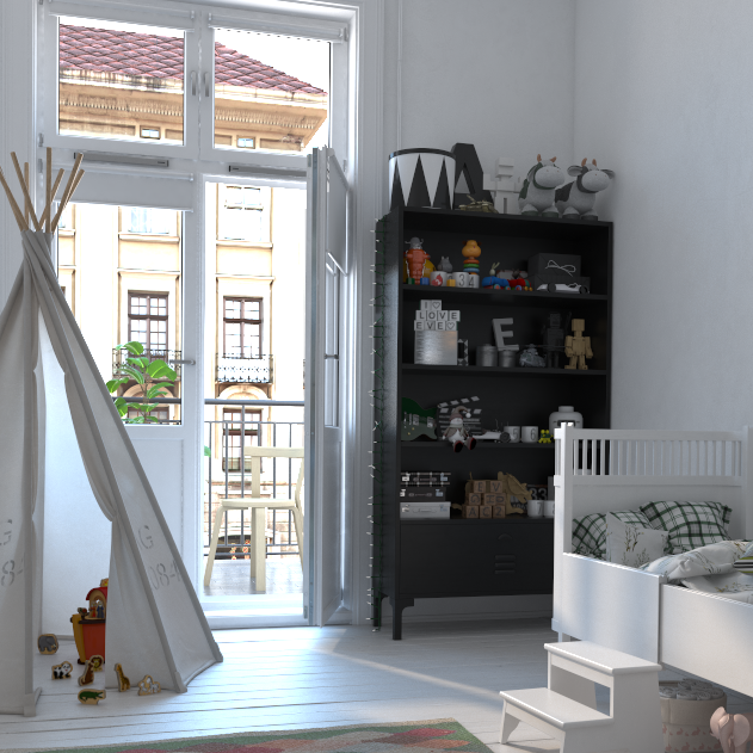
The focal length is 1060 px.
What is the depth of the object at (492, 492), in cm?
444.5
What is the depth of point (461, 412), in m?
4.41
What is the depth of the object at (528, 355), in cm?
439.0
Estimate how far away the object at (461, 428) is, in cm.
415.1
